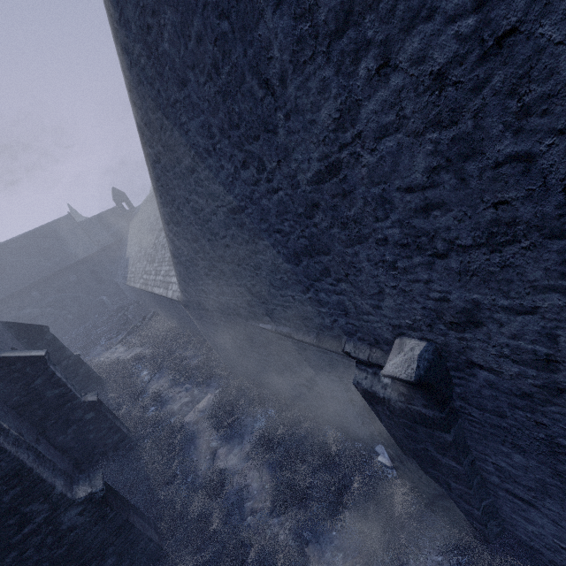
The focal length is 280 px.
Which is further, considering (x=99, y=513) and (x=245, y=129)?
(x=99, y=513)

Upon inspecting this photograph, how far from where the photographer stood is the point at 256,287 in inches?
190

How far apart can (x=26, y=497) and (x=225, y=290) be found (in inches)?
168

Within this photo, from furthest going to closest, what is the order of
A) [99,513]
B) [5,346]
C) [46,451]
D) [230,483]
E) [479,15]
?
[5,346]
[46,451]
[230,483]
[99,513]
[479,15]

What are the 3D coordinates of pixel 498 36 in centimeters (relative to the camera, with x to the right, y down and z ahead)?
(95, -109, 125)

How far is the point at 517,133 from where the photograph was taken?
1.38 m

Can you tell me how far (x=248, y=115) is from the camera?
9.10 feet

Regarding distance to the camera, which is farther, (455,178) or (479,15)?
(455,178)

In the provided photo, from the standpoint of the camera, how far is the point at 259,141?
2.87m

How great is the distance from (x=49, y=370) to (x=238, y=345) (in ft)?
16.6

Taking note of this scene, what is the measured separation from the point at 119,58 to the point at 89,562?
765 cm

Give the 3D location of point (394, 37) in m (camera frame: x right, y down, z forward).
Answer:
(0.61, -1.33, 1.53)

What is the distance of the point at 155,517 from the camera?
5945 mm

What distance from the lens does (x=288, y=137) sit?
2.55 m

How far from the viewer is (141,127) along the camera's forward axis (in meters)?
4.44

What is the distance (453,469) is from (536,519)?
2.84 ft

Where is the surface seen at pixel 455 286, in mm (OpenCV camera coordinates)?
(1289, 30, 2109)

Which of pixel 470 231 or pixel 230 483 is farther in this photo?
pixel 230 483

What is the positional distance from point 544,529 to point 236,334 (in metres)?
5.84

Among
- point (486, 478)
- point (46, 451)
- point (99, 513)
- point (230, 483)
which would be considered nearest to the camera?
point (486, 478)

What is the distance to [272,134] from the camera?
269cm

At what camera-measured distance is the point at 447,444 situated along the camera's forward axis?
2.98 meters

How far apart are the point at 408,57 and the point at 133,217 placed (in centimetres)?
4090
